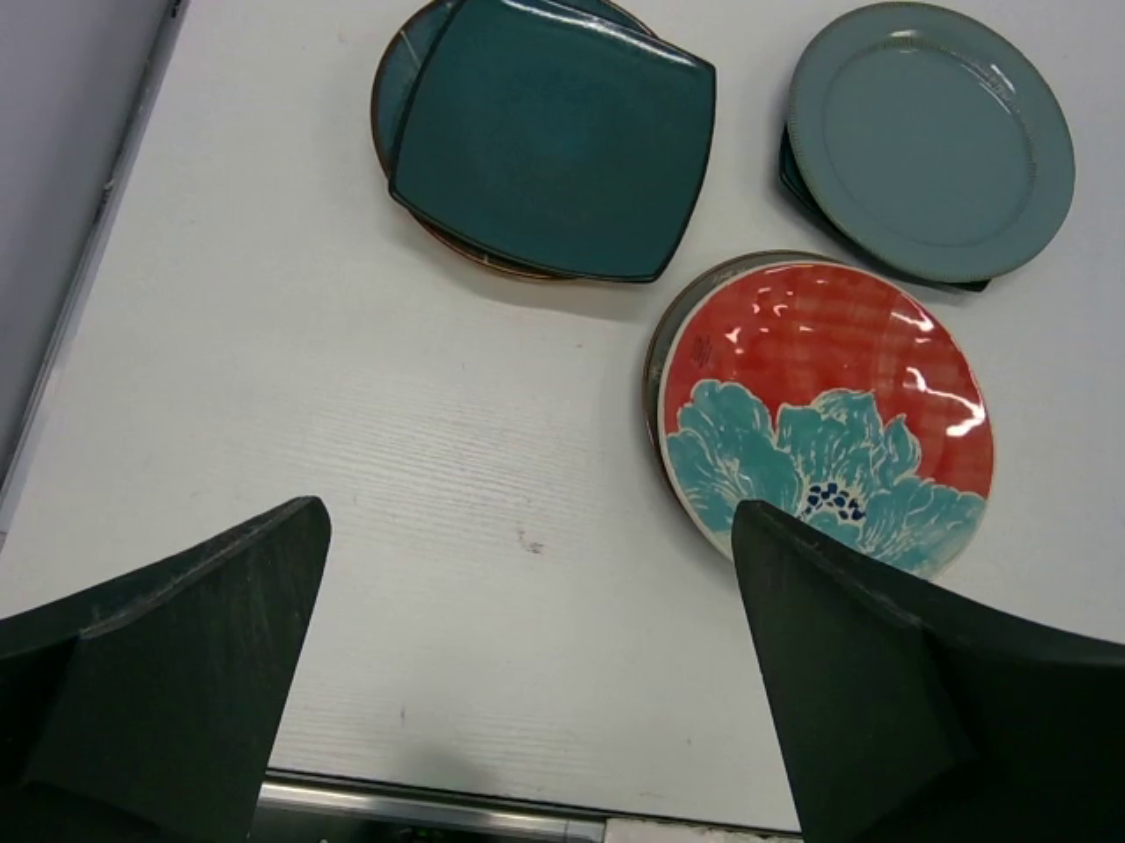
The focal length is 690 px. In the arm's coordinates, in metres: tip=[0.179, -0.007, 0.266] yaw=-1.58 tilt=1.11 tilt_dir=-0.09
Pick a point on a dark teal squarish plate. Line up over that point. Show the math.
Dark teal squarish plate: pixel (556, 127)
Spot straight below the gripper: (473, 557)
Error right in the picture ≈ 0.041 m
Error up in the picture ≈ 0.257 m
Picture right, in the arm's axes = (cos(yaw), sin(yaw)) = (cos(-1.58), sin(-1.58)) = (-0.009, -1.000)
Picture up, in the arm's axes = (-sin(yaw), cos(yaw)) = (1.000, -0.009)
Move = error right * picture right + error up * picture up = 0.041 * (-0.009, -1.000) + 0.257 * (1.000, -0.009) = (0.257, -0.043) m
Goal = tip + move = (0.179, -0.007) + (0.257, -0.043) = (0.436, -0.050) m
Length of the move = sqrt(0.257^2 + (-0.043)^2) = 0.261 m
Lined up before the move (within 0.02 m)? 0.261 >= 0.02, so no
